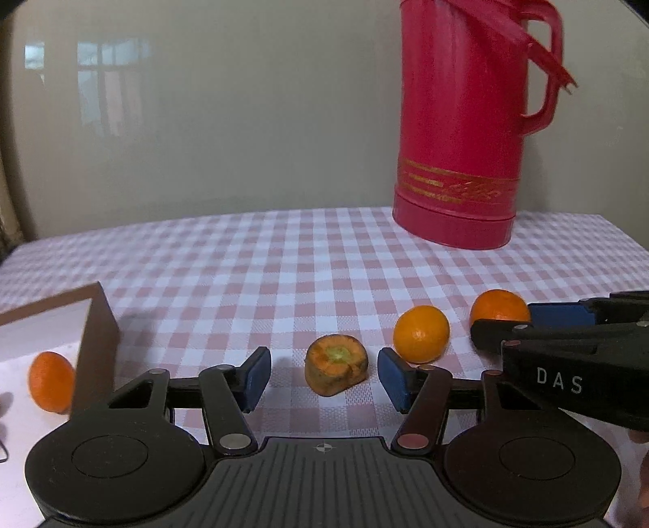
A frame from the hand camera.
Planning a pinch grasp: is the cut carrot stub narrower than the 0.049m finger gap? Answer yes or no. yes
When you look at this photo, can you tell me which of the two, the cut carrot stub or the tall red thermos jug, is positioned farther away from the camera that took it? the tall red thermos jug
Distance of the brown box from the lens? 0.144m
